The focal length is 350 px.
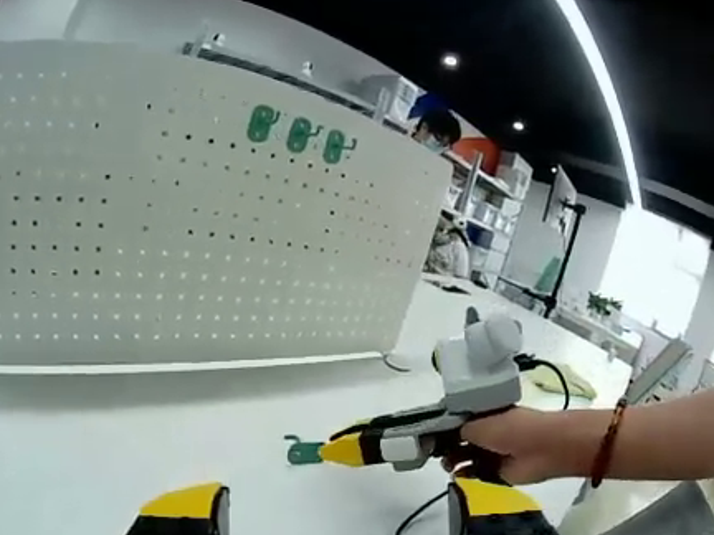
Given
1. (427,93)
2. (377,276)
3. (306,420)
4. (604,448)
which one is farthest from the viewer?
(427,93)

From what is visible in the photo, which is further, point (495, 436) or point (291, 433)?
point (291, 433)

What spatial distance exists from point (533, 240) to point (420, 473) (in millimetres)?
5296

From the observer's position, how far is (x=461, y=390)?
0.247 metres

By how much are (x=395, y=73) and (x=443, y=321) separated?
131.75 inches

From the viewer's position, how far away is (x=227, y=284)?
15.80 inches

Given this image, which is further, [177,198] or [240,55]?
[240,55]

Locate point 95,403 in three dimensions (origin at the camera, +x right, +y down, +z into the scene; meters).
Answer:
(-0.276, 0.133, 0.270)

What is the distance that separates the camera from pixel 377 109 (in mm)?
2619

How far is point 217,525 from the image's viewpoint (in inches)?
2.71

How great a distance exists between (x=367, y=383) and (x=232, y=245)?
0.285m

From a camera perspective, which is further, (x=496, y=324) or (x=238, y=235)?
(x=238, y=235)

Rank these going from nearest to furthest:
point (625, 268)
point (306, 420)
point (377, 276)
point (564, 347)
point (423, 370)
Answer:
1. point (306, 420)
2. point (377, 276)
3. point (423, 370)
4. point (564, 347)
5. point (625, 268)

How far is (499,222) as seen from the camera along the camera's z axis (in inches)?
178.04

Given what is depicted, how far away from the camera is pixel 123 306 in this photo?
1.065 feet

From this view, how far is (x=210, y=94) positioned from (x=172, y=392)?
0.335m

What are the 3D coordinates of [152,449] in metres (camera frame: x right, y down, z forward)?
(-0.188, 0.162, 0.248)

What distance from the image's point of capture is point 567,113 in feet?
10.965

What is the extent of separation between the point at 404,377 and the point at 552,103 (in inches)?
162.78

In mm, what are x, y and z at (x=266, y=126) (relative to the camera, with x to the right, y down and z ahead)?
(-99, -165, 369)

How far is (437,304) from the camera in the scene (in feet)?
3.898

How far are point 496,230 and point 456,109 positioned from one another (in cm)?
171.2

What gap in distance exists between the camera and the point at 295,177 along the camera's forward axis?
1.357 feet
